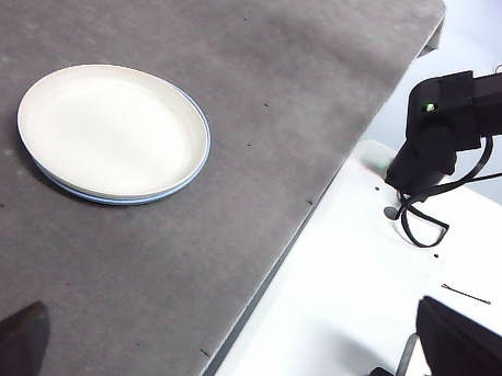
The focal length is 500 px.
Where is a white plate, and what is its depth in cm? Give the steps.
Position in the image: (112, 127)
Endpoints: (18, 121), (209, 149)
Apparent size = sqrt((209 - 18)**2 + (149 - 121)**2) = 193 px
Real size ~ 20.5 cm
Distance = focal length * real size / apparent size = 500 * 20.5 / 193 = 53.1 cm
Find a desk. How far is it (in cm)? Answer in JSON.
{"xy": [206, 19], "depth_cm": 75.6}
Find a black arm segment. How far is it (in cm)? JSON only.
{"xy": [490, 111], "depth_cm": 50.5}
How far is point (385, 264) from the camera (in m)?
0.547
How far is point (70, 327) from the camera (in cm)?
43.9
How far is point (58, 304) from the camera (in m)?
0.448
